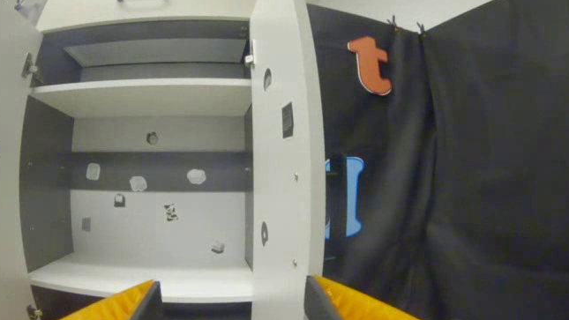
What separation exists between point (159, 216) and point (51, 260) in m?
0.310

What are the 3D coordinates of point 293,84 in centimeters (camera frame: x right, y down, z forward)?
(1.2, -9.2, 29.4)

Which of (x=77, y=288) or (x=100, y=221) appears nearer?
(x=77, y=288)

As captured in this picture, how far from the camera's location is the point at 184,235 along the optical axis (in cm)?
65.8

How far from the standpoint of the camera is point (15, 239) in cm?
32.1

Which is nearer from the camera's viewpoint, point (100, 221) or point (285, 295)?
point (285, 295)

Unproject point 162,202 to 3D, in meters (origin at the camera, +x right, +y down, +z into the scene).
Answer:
(-0.301, 0.121, 0.650)

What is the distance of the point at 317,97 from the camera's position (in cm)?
26.2

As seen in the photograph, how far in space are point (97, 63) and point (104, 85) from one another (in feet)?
0.913

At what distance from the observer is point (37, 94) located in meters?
0.400

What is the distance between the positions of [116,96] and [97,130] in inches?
7.15

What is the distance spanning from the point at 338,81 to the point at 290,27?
2.255 ft

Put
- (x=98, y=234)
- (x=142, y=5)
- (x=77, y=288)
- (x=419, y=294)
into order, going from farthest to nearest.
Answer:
(x=419, y=294), (x=98, y=234), (x=142, y=5), (x=77, y=288)

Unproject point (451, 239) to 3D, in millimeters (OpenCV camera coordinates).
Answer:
(663, 330, 918)

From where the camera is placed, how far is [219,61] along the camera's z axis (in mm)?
738

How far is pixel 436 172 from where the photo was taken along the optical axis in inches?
40.50

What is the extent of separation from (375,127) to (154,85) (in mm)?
753

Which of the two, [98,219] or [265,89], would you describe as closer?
[265,89]

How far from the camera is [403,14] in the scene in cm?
130.1

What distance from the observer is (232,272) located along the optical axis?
1.956 ft

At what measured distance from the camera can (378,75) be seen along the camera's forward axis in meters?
1.002

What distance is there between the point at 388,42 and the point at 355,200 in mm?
753

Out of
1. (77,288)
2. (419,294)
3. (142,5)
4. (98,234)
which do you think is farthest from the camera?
(419,294)
